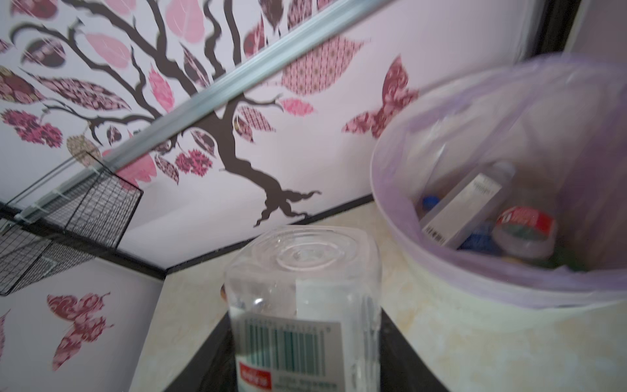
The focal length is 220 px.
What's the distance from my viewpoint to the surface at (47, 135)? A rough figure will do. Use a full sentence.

In this image, the depth of the surface at (47, 135) is roughly 446 millimeters.

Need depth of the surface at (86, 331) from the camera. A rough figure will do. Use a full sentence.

The picture puts the surface at (86, 331) at a depth of 632 millimeters.

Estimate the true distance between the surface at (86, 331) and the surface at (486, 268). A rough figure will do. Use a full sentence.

As the crow flies, the surface at (86, 331) to the surface at (486, 268) is 957 millimeters.

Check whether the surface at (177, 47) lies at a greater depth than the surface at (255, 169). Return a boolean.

false

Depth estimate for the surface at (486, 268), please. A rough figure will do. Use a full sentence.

The surface at (486, 268) appears at a camera distance of 177 millimeters.

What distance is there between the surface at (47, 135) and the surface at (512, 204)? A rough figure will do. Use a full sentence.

The vector from the surface at (47, 135) to the surface at (512, 204) has a length of 851 millimeters.

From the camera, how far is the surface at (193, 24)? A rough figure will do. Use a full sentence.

The z-distance from the camera to the surface at (193, 24) is 341 millimeters.

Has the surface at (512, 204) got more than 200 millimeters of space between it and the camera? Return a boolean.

true

